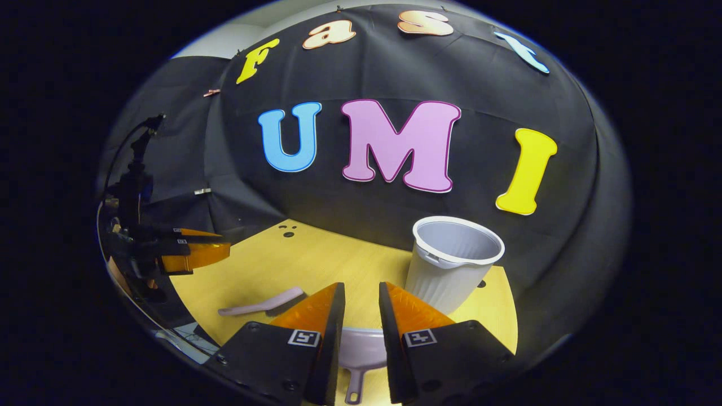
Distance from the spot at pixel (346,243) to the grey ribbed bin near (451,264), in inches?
I'd say 19.6 inches.

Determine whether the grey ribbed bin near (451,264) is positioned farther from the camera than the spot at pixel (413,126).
no

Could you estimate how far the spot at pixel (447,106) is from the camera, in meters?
I'd estimate 0.367 meters.

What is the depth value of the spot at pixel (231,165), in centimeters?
I'd say 72.1 centimeters.

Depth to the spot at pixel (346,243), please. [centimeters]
It's roughly 71.1 centimeters from the lens.

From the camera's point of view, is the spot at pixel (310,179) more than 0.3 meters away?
yes

